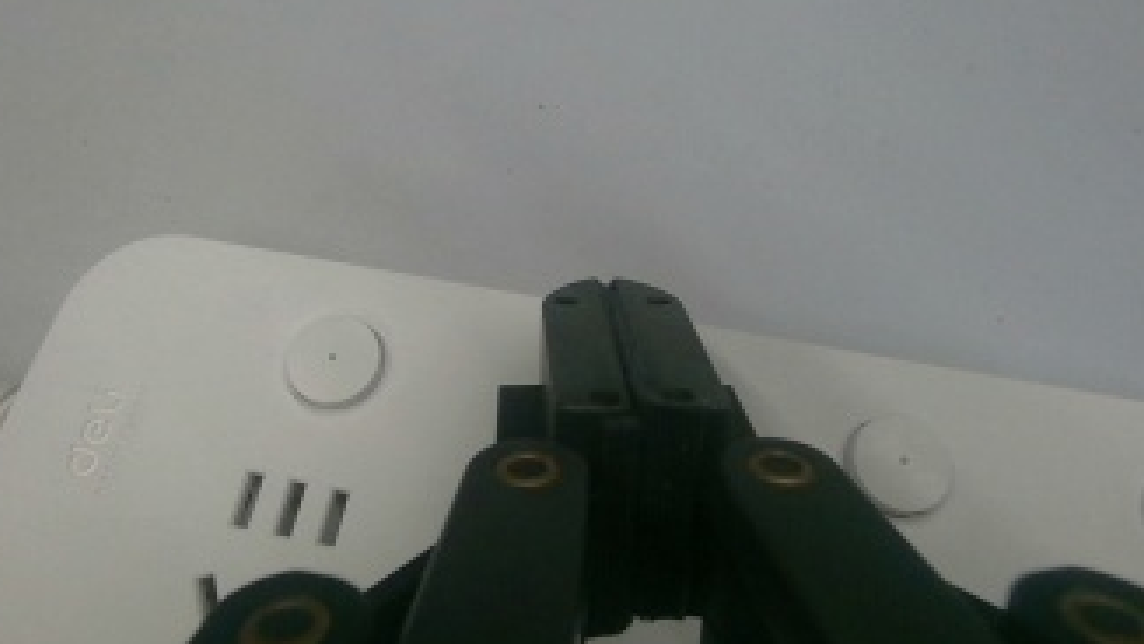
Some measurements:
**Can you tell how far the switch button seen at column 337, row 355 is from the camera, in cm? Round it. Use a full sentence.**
The range from the camera to the switch button seen at column 337, row 355 is 11cm.

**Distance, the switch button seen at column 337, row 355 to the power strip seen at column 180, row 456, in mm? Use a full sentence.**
The distance of the switch button seen at column 337, row 355 from the power strip seen at column 180, row 456 is about 26mm.

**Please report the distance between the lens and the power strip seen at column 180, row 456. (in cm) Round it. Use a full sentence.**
The depth of the power strip seen at column 180, row 456 is 11cm.

